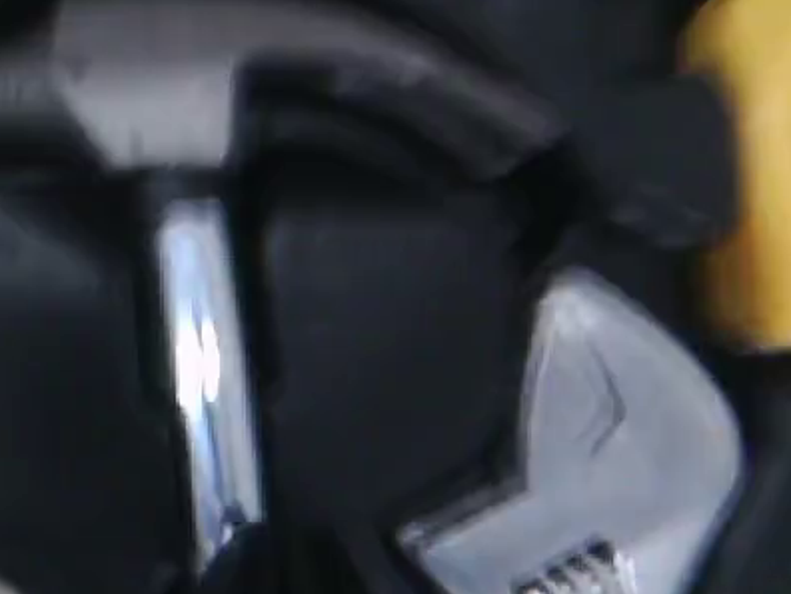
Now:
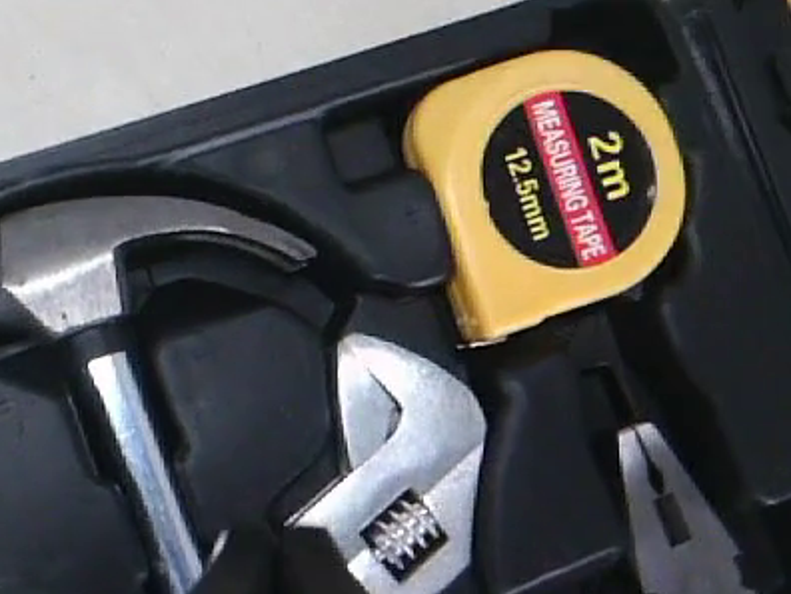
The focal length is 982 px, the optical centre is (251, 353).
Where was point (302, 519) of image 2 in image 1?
[431, 541]
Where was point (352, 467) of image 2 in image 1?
[528, 483]
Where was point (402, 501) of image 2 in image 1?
[589, 554]
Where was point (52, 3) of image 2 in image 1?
out of view
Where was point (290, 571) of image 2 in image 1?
on the gripper
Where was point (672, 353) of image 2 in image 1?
out of view
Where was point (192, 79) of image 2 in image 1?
out of view
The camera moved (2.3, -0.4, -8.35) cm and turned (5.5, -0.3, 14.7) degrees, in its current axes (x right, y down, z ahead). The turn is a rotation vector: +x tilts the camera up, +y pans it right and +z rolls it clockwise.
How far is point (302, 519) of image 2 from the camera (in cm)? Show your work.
Same point in image 1: (431, 541)
Lens distortion: small
Corrected for the turn = (431, 541) rotated by (-5.5, 0.3, -14.7) degrees = (495, 586)
Disparity in x = 495 - 302 = 193 px
Pixels from centre = 495 - 251 = 244 px
Depth = (focal length × move right - pixels from centre × move ahead) / disparity = (982 × 2.3 - 244 × (-8.35)) / 193 = (2258.6 - (-2037.4)) / 193 = 4296 / 193 = 22.3 cm
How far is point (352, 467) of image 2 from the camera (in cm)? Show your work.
Same point in image 1: (528, 483)
Lens distortion: small
Corrected for the turn = (528, 483) rotated by (-5.5, 0.3, -14.7) degrees = (574, 503)
Disparity in x = 574 - 352 = 222 px
Pixels from centre = 574 - 251 = 323 px
Depth = (focal length × move right - pixels from centre × move ahead) / disparity = (982 × 2.3 - 323 × (-8.35)) / 222 = (2258.6 - (-2697.05)) / 222 = 4955.65 / 222 = 22.3 cm
